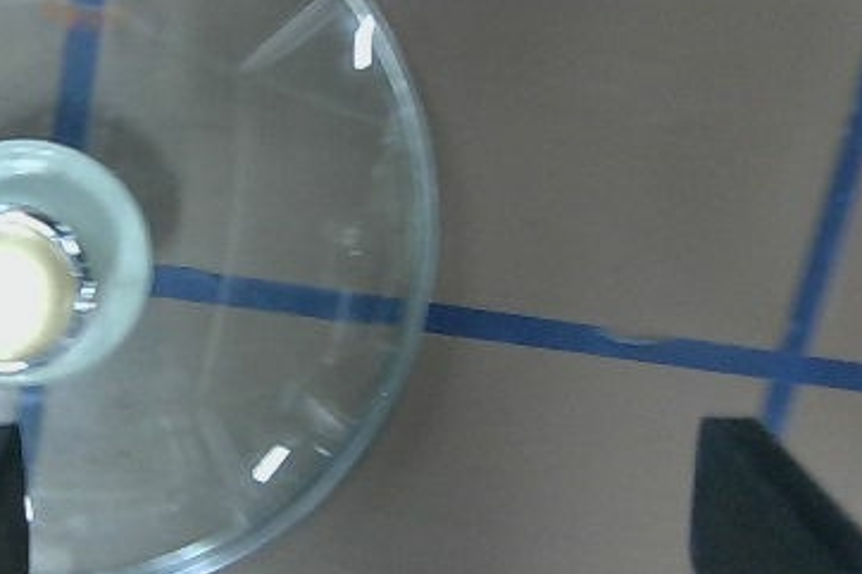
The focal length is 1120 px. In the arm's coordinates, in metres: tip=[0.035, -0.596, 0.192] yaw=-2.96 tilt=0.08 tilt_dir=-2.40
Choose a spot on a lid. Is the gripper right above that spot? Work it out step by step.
Lid: pixel (210, 396)
Where the gripper would land: (288, 215)
Gap right in the picture ≈ -0.025 m
Gap up in the picture ≈ -0.056 m
Picture right, in the arm's axes = (cos(yaw), sin(yaw)) = (cos(-2.96), sin(-2.96)) = (-0.984, -0.181)
Picture up, in the arm's axes = (-sin(yaw), cos(yaw)) = (0.181, -0.984)
Move = gap right × picture right + gap up × picture up = -0.025 × (-0.984, -0.181) + (-0.056) × (0.181, -0.984) = (0.014, 0.060) m
Target = tip + move = (0.035, -0.596) + (0.014, 0.060) = (0.049, -0.536) m
Length of the move = √(0.014² + 0.060²) = 0.062 m
Lined up (within 0.02 m)? 0.062 ≥ 0.02, so no
